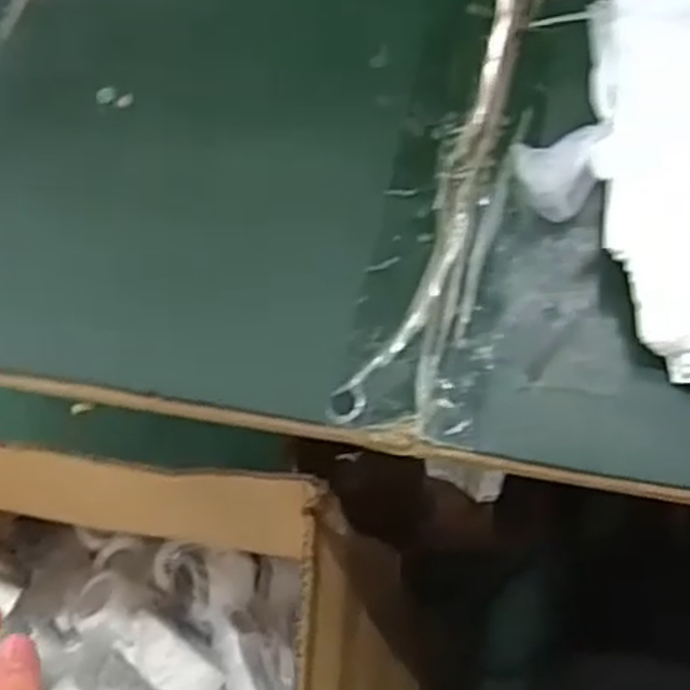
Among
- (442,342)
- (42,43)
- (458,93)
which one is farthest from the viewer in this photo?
(42,43)

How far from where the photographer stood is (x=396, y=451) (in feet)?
1.445

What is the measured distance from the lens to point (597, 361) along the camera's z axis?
440 millimetres

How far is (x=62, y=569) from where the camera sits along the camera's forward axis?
0.876 metres

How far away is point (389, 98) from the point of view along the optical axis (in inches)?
21.46

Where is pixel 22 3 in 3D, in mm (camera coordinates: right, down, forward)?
(-193, -209, 601)

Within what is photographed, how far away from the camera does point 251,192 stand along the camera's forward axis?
22.31 inches

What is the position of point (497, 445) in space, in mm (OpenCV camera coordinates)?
(73, 47, 433)

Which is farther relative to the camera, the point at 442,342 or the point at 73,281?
the point at 73,281

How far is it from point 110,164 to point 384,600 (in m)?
0.379

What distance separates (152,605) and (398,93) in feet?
1.559

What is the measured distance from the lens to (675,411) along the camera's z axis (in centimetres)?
42.5

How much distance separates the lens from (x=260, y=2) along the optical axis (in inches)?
22.76

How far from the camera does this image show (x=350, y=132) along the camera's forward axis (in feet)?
1.812

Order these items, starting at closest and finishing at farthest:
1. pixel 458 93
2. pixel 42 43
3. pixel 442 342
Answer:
pixel 442 342 → pixel 458 93 → pixel 42 43

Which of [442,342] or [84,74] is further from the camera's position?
[84,74]

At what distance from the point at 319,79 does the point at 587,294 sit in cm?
21.6

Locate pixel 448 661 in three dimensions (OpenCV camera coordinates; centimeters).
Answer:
(12.1, 36.0, 104.9)

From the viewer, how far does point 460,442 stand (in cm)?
43.7

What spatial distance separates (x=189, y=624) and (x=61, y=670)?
116 millimetres

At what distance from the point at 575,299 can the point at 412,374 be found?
89 millimetres

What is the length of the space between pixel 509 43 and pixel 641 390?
216 mm
